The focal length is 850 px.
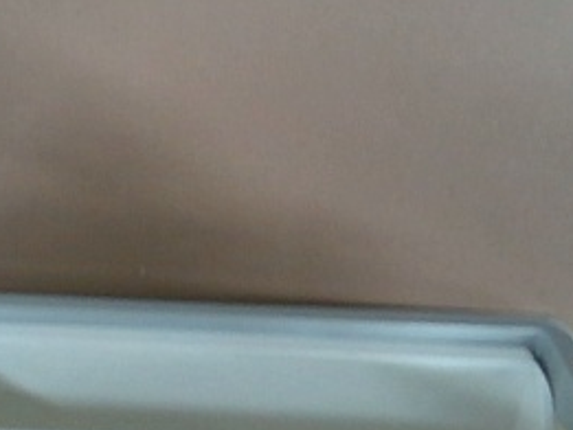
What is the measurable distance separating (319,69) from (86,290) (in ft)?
0.448

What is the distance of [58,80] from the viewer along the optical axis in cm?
31.9

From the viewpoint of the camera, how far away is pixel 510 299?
0.362m

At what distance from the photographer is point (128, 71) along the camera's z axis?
12.51 inches

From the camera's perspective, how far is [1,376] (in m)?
0.342

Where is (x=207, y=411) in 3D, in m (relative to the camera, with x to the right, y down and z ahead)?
(-0.034, 0.083, 0.355)

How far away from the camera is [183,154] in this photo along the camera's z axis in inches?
13.10

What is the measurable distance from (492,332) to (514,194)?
2.26 inches

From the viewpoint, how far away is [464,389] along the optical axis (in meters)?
0.352

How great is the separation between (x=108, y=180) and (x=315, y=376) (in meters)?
0.115

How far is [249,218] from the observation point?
345 mm

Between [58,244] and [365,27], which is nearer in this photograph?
[365,27]

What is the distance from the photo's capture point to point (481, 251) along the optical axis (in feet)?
1.155

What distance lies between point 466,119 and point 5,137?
178 millimetres

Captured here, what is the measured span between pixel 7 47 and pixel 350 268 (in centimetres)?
16.2

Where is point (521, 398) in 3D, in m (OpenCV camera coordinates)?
(0.093, 0.074, 0.351)

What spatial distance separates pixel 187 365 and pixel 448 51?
0.158 metres

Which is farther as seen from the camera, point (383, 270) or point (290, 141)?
point (383, 270)

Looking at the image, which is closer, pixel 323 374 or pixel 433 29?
pixel 433 29

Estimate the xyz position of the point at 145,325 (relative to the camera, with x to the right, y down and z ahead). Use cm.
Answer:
(-5.8, 4.6, 34.5)

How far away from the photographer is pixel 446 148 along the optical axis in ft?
1.090
